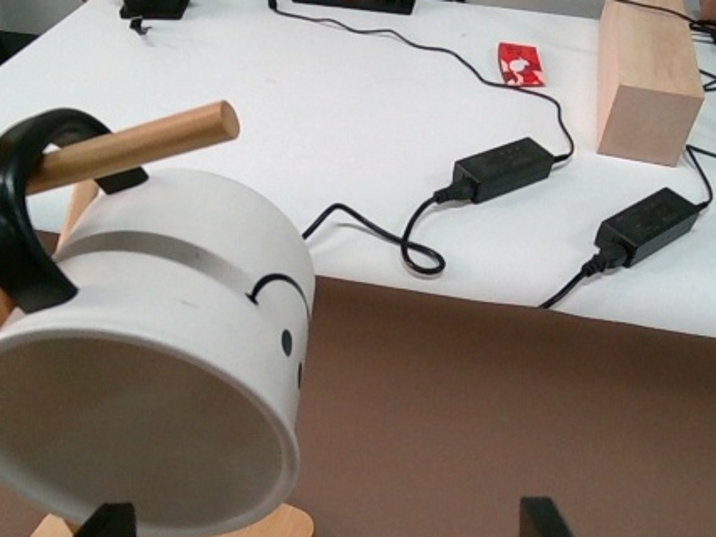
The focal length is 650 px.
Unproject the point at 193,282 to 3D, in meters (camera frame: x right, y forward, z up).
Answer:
(-0.044, 0.174, -0.004)

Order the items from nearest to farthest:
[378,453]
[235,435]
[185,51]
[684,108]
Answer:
[235,435], [378,453], [684,108], [185,51]

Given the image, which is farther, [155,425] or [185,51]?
[185,51]

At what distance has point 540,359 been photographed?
1.738ft

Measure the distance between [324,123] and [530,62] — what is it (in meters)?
0.339

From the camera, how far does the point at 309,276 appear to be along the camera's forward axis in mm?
228

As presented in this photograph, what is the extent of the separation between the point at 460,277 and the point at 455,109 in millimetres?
308

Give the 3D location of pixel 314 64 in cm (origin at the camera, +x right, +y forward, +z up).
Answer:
(-6.1, 91.1, 28.6)

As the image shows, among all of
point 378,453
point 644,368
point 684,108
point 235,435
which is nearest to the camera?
point 235,435

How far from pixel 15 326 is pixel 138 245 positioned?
0.037 meters

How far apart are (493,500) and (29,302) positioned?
0.359m

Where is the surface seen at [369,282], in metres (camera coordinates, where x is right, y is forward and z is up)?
(0.011, 0.585, -0.013)

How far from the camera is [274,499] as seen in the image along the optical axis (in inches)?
7.62

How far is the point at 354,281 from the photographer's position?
1.924ft

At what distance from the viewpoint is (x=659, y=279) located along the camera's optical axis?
0.618 meters

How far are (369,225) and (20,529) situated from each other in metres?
0.390

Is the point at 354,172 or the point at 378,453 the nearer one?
the point at 378,453

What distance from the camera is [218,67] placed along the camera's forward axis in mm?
892

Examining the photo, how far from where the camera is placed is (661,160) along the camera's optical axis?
29.73 inches

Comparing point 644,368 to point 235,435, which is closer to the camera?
point 235,435

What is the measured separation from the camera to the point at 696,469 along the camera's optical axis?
0.461m

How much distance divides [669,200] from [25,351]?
64.4cm

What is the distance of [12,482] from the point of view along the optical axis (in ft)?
0.642
